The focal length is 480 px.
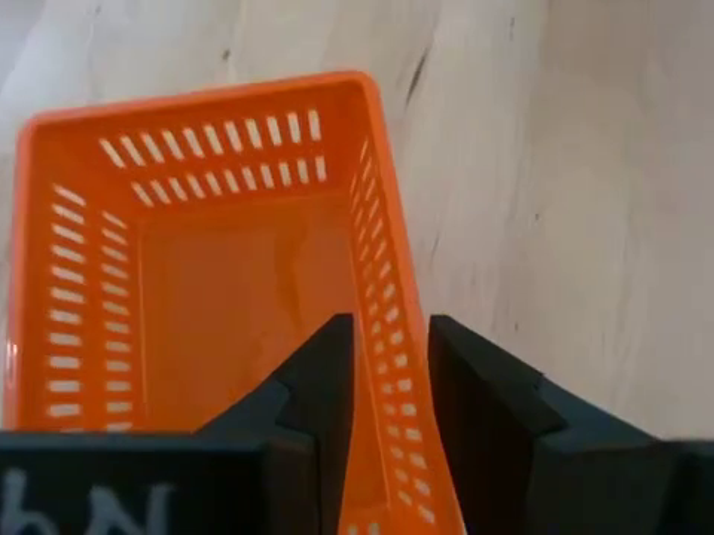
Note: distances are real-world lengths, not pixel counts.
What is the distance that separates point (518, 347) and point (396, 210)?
8.7 centimetres

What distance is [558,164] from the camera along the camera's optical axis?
0.206m

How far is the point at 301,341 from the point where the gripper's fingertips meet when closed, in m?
0.076

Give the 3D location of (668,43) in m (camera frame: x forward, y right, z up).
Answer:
(0.224, 0.144, 0.103)

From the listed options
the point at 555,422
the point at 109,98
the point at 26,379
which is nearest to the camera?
the point at 555,422

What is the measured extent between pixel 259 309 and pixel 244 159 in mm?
55

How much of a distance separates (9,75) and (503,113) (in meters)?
0.227

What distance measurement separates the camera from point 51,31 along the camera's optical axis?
0.746 feet

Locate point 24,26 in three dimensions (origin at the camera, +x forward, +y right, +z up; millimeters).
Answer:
(229, -162, 118)

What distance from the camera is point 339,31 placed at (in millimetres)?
226

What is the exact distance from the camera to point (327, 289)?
0.603 feet

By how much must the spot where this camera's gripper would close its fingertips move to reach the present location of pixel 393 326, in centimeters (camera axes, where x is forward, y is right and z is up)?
(2.9, 0.2, 0.2)

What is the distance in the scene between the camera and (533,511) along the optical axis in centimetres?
6.1

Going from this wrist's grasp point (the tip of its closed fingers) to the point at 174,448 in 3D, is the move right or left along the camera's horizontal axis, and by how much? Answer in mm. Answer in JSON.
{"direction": "left", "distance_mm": 21}

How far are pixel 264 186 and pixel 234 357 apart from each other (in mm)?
65

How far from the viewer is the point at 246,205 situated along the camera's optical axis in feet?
0.631

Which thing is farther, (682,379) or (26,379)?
(682,379)

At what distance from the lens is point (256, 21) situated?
0.227 m

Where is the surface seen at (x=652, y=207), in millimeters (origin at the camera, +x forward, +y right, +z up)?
(200, 121, 25)

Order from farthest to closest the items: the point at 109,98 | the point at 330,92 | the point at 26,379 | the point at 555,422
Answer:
the point at 109,98 > the point at 330,92 > the point at 26,379 > the point at 555,422

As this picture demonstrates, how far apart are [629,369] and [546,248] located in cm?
5.4

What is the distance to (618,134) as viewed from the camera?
210mm

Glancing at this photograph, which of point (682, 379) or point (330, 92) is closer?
point (330, 92)

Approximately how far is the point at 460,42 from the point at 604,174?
3.47 inches

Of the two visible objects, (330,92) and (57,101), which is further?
(57,101)

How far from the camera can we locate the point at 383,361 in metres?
0.158

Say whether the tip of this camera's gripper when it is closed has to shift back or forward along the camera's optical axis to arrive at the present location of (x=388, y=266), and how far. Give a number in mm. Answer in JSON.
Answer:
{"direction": "forward", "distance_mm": 27}
